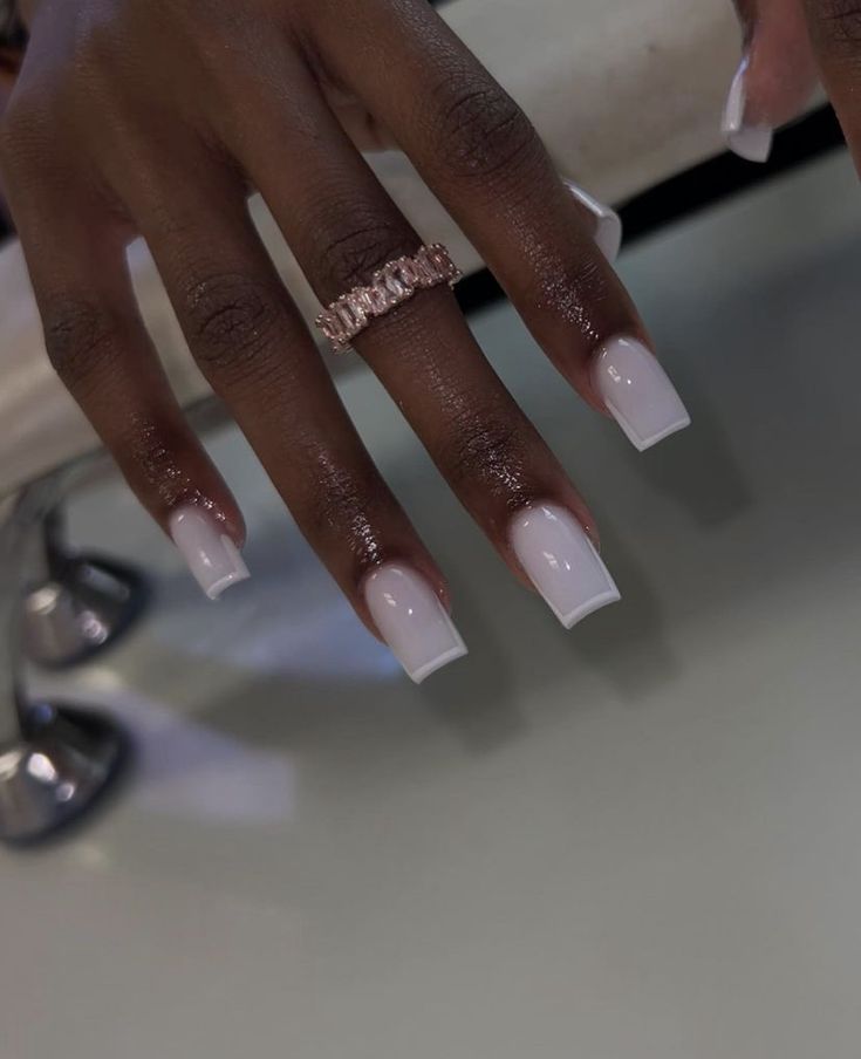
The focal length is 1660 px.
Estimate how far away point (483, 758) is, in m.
0.28
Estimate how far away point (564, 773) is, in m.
0.27
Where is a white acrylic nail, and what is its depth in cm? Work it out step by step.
Position in the image: (412, 620)
Opposite edges: (378, 568), (442, 667)
Span in the image = √((442 - 378)² + (667 - 568)²) = 118 px
True span ≈ 1.7 cm
Depth = focal length × true span / span in the image = 1660 × 1.7 / 118 = 23.9 cm
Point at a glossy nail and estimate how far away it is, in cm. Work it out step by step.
Position in the image: (561, 562)
Opposite edges: (525, 508), (594, 610)
Span in the image = √((594 - 525)² + (610 - 508)²) = 123 px
True span ≈ 1.7 cm
Depth = focal length × true span / span in the image = 1660 × 1.7 / 123 = 22.9 cm
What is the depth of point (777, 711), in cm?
26.4
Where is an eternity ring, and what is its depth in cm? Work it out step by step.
Position in the image: (385, 293)
Opposite edges: (322, 332), (449, 253)
Span in the image = √((449 - 322)² + (332 - 253)²) = 150 px
True span ≈ 2.2 cm
Depth = focal length × true span / span in the image = 1660 × 2.2 / 150 = 24.3 cm
